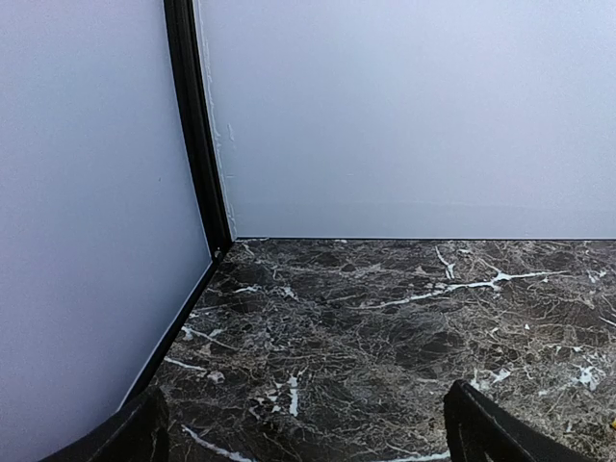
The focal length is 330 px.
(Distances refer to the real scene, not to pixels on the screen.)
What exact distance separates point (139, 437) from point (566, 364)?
0.327 meters

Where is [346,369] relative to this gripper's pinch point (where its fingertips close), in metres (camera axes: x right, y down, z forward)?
(0.037, 0.062, 0.170)

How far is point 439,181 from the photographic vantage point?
0.423 metres

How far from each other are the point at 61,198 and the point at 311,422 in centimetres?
27.1

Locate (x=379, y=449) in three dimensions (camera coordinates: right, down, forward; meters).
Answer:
(0.056, 0.152, 0.193)

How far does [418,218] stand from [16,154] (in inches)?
18.64

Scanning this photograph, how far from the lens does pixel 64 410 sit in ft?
0.665

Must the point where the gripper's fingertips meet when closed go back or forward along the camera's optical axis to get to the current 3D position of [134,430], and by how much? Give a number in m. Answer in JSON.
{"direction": "back", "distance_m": 0.022}

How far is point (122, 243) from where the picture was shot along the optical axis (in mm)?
311

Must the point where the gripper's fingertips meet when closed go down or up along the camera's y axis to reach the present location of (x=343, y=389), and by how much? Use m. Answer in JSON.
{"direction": "down", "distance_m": 0.072}

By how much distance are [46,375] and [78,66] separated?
0.890ft

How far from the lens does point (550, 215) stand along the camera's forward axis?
0.406 m

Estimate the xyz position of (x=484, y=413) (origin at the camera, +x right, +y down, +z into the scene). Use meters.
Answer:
(0.048, 0.047, 0.068)

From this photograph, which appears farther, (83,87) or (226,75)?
(226,75)

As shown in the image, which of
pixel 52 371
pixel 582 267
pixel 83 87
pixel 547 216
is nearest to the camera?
pixel 52 371

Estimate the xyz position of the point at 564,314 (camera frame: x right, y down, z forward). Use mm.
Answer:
(283, 88, 267)

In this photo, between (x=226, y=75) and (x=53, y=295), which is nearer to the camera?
(x=53, y=295)

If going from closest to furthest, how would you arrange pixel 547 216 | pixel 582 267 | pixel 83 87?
pixel 83 87 < pixel 582 267 < pixel 547 216

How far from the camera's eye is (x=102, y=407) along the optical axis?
0.815 feet

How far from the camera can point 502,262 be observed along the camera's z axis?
1.188ft

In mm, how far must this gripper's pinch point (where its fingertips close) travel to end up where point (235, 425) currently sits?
166

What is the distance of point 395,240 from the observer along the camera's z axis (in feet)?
1.561

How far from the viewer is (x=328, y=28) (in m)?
0.356

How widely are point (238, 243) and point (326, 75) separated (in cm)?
26.1

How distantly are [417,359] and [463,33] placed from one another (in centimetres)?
37.9

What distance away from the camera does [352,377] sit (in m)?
0.253

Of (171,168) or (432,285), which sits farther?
(171,168)
